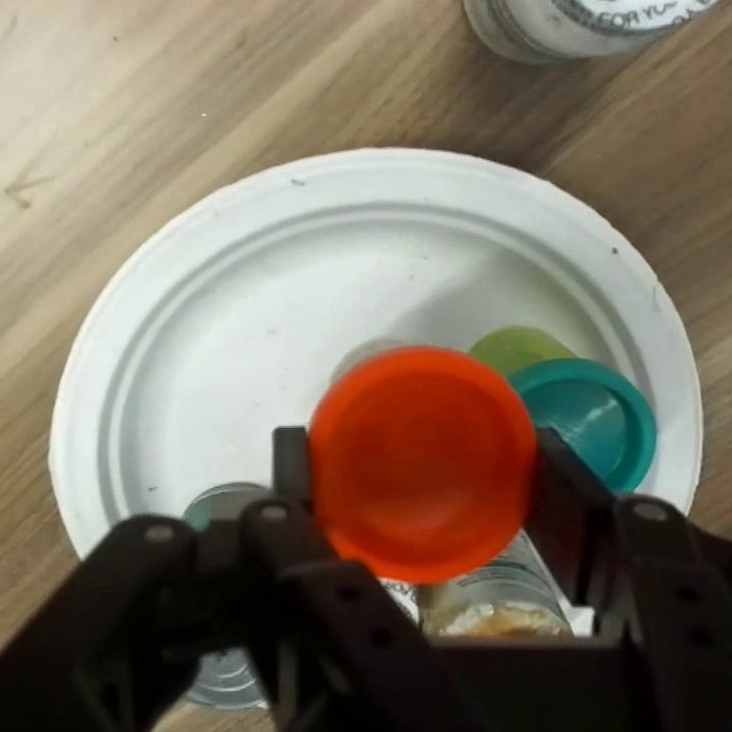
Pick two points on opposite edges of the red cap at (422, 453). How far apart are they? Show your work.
Actual size ≈ 5.1 cm
Edges: (422, 347), (422, 582)
Apparent size = 582 − 347 = 235 px
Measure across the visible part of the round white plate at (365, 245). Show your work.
Actual size ≈ 19.5 cm
Edges: (67, 364), (679, 318)
Apparent size = √((679 − 67)² + (364 − 318)²) = 614 px
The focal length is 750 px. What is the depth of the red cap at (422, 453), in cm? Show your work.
Distance from the camera = focal length × actual size / apparent size = 750 × 5.1 / 235 = 16.3 cm
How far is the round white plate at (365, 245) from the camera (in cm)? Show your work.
Distance from the camera = focal length × actual size / apparent size = 750 × 19.5 / 614 = 23.8 cm
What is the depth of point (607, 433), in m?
0.211
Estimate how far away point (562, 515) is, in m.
0.142
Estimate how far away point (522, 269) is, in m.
0.239
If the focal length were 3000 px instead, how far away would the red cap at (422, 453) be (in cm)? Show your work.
Distance from the camera = focal length × actual size / apparent size = 3000 × 5.1 / 235 = 65.1 cm
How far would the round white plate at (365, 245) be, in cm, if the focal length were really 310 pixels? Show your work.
Distance from the camera = focal length × actual size / apparent size = 310 × 19.5 / 614 = 9.8 cm
